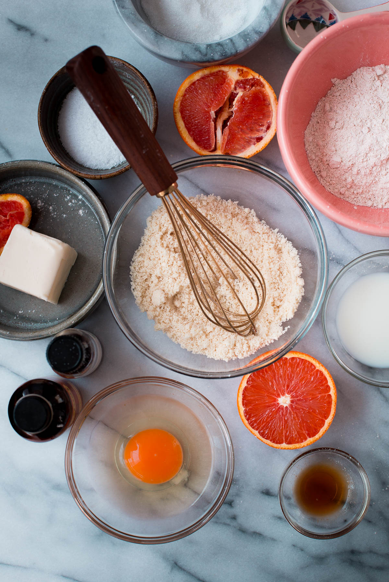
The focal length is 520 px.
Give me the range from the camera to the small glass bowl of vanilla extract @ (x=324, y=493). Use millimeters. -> Close to 408 millimeters.
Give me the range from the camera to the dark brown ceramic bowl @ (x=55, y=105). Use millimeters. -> Close to 376 millimeters.
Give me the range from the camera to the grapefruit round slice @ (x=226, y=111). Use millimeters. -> Close to 374 millimeters.
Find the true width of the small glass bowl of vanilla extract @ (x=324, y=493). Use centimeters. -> Around 7 centimeters, I'd say.
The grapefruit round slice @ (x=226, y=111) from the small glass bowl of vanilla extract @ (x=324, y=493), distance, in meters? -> That's roughly 0.30 meters.
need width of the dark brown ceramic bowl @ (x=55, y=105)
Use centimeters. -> About 9 centimeters, judging by the image.
